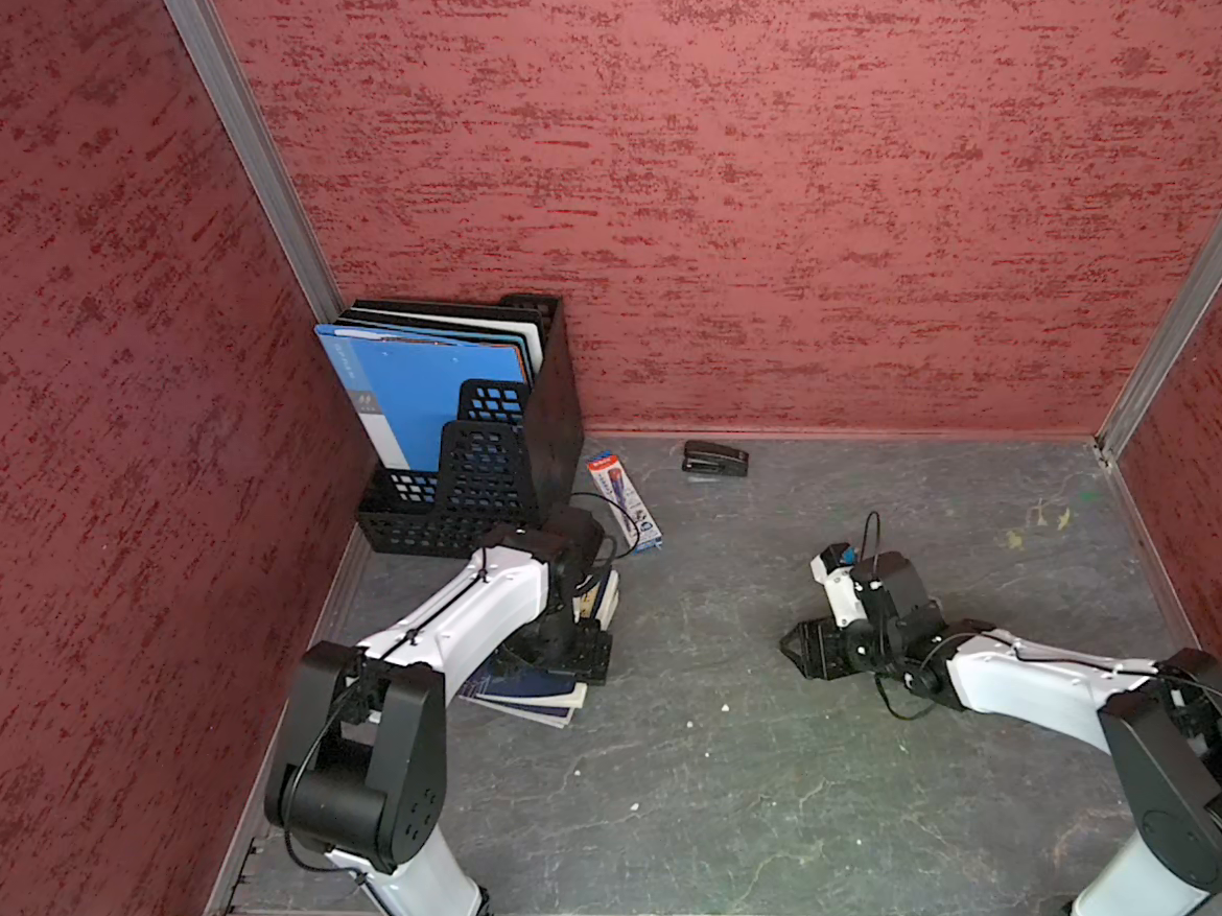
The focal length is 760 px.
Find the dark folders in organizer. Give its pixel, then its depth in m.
(422, 318), 0.926 m
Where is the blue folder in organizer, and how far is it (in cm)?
(405, 389), 94.0 cm
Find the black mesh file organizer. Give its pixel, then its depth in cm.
(515, 448), 88.2 cm
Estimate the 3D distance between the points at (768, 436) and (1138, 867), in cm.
83.0
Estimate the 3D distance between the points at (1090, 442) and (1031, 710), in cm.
80.8
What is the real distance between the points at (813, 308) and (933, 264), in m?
0.17
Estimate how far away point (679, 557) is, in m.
1.09
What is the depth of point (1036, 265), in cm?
101.9
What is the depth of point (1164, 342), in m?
1.10
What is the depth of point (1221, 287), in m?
1.01
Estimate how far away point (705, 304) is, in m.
1.07
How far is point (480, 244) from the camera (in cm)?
100.0
